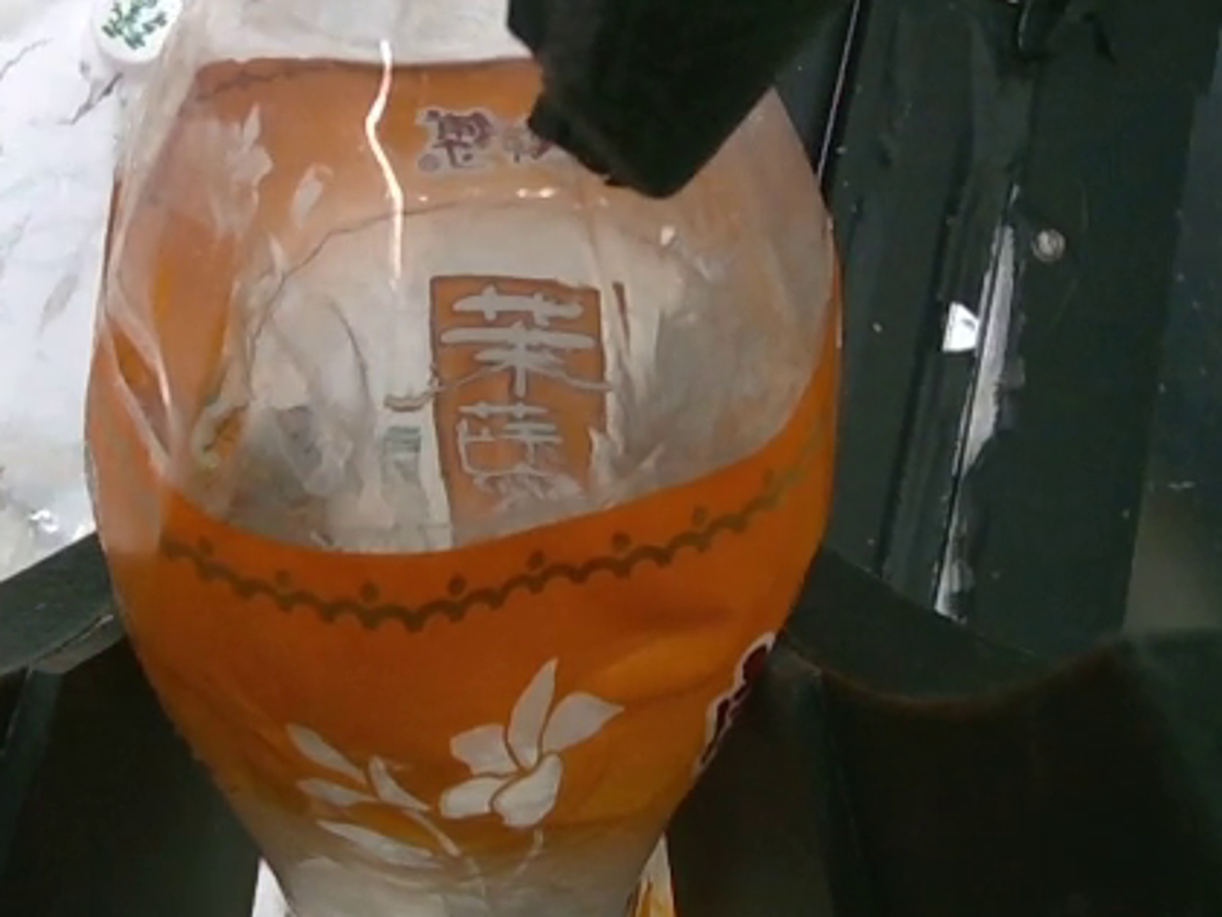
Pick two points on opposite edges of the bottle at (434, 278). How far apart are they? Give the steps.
True span ≈ 5.1 cm
Endpoints: (105, 278), (834, 278)
Span in pixels = 834 − 105 = 729 px
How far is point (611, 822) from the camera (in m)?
0.077
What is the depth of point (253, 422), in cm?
6.6
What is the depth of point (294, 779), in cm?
7.3
